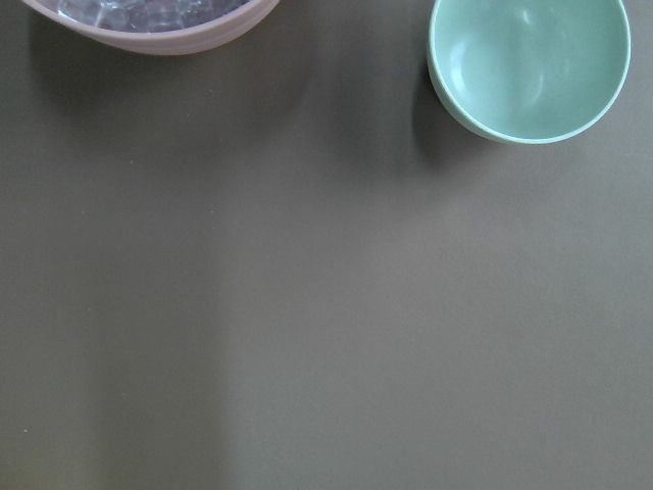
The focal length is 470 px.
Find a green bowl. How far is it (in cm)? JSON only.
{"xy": [524, 70], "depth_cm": 34.9}
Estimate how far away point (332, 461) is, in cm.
34.5
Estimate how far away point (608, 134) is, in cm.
36.3
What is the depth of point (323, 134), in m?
0.346
